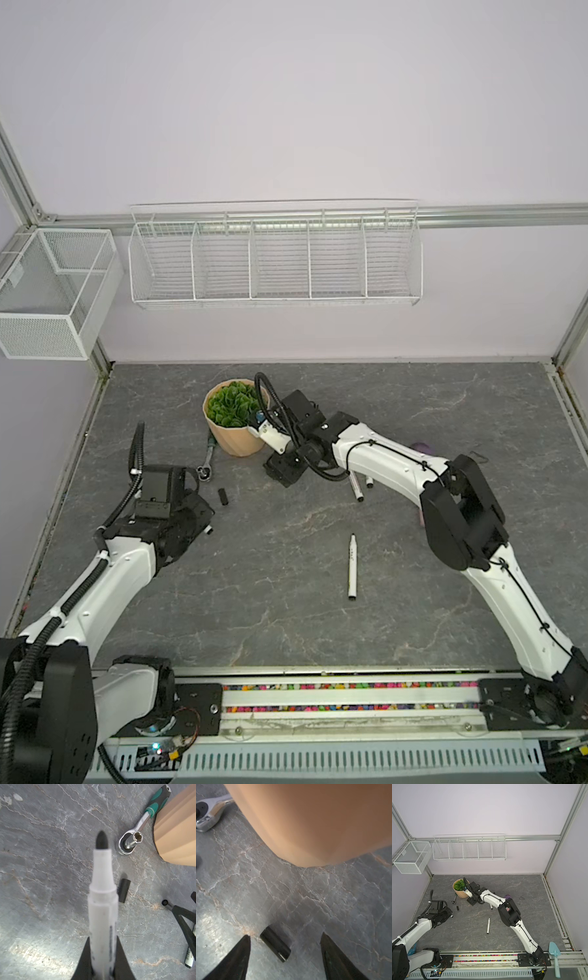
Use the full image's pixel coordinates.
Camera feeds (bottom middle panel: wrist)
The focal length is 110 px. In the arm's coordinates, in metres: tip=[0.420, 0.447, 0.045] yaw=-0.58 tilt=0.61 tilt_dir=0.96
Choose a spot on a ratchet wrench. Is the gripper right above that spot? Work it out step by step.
Ratchet wrench: at (199, 818)
Going straight down, the gripper lands at: (283, 930)
Error right in the picture ≈ -0.091 m
Error up in the picture ≈ 0.113 m
Picture right, in the arm's axes = (cos(yaw), sin(yaw)) = (cos(-0.58), sin(-0.58)) = (0.836, -0.548)
Picture up, in the arm's axes = (-sin(yaw), cos(yaw)) = (0.548, 0.836)
Move = error right × picture right + error up × picture up = -0.091 × (0.836, -0.548) + 0.113 × (0.548, 0.836) = (-0.014, 0.144) m
New position = tip + move = (0.420, 0.447) + (-0.014, 0.144) = (0.406, 0.591) m
Length of the move = √((-0.014)² + 0.144²) = 0.145 m
Lined up (within 0.02 m)? 0.145 ≥ 0.02, so no
